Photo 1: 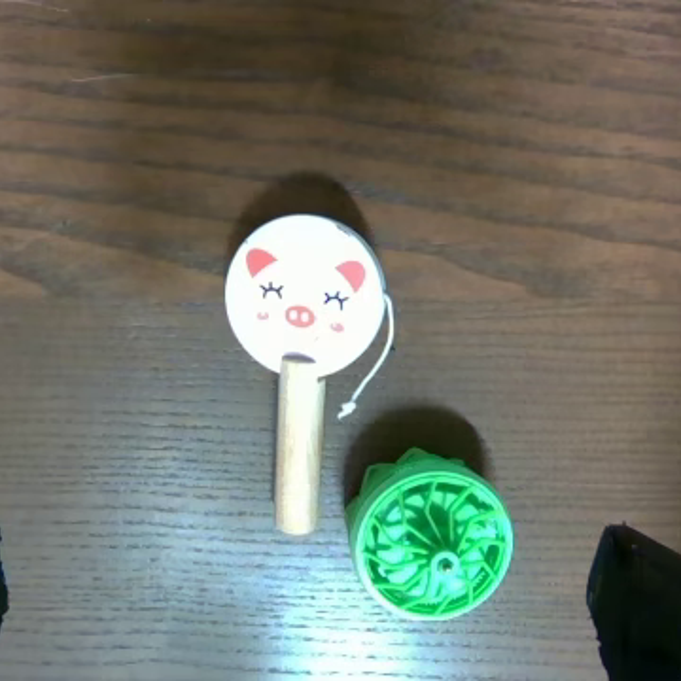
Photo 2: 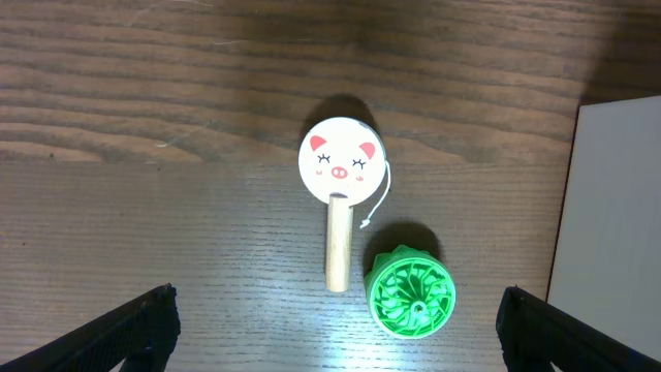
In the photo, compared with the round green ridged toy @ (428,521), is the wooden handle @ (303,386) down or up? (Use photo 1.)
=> Up
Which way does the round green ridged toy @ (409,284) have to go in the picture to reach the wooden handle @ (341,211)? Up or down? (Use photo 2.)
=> Up
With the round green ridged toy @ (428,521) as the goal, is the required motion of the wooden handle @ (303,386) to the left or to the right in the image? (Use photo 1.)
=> Right
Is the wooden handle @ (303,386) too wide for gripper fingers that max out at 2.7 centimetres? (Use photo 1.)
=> Nope
